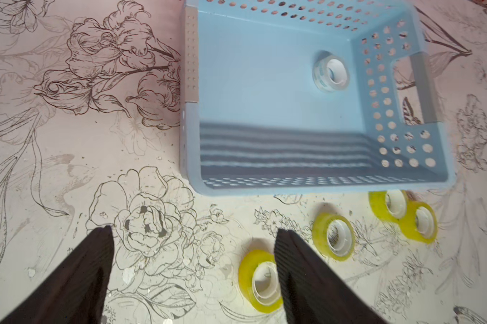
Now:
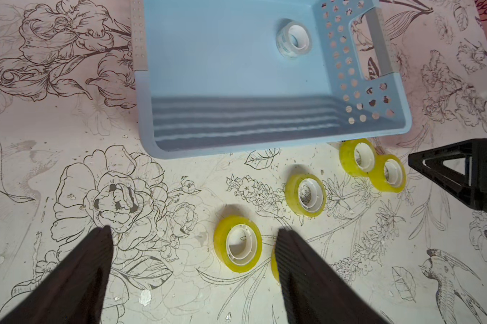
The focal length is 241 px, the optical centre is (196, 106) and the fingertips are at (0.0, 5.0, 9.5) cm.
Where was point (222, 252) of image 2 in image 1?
[247, 289]
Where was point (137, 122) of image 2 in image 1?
[172, 144]
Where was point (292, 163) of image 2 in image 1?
[320, 201]
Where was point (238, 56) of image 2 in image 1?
[275, 85]
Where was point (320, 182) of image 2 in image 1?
[349, 224]
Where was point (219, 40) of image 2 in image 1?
[258, 67]
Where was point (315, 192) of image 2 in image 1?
[343, 234]
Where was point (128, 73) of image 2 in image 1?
[166, 93]
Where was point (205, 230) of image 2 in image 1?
[231, 263]
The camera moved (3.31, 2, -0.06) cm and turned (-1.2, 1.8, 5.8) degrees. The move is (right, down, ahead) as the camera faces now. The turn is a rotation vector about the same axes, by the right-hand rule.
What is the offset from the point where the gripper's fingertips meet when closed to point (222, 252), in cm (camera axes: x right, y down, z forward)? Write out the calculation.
Match in image 1: (247, 289)
Lens distortion: small
Corrected for the turn = (247, 289) rotated by (1.2, -1.8, -5.8) degrees = (256, 274)
Shift in x = 256 − 222 = 34 px
Pixels from centre = 256 − 196 = 60 px
Depth = (focal length × move right − pixels from centre × move ahead) / shift = (241 × 3.31 − 60 × (-0.06)) / 34 = (797.71 − (-3.6)) / 34 = 801.31 / 34 = 23.6 cm
Right of the camera ≈ 2.6 cm
Down from the camera ≈ 13.5 cm
Offset = (right, down, depth) − fingertips = (2.6, 13.5, 23.6) − (0.0, 5.0, 9.5) = (2.6, 8.5, 14.1) cm
Between the fingers? no
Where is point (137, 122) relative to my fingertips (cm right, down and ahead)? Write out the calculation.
Match in image 1: (172, 144)
Lens distortion: small
Corrected for the turn = (172, 144) rotated by (1.2, -1.8, -5.8) degrees = (168, 142)
Shift in x = 168 − 137 = 31 px
Pixels from centre = 168 − 196 = -28 px
Depth = (focal length × move right − pixels from centre × move ahead) / shift = (241 × 3.31 − (-28) × (-0.06)) / 31 = (797.71 − 1.68) / 31 = 796.03 / 31 = 25.7 cm
Right of the camera = (x − centre x) × depth / focal length = (137 − 196) × 25.7 / 241 = -6.3 cm
Down from the camera = (y − centre y) × depth / focal length = (122 − 106) × 25.7 / 241 = 1.7 cm
Offset = (right, down, depth) − fingertips = (-6.3, 1.7, 25.7) − (0.0, 5.0, 9.5) = (-6.3, -3.3, 16.2) cm
Between the fingers? no
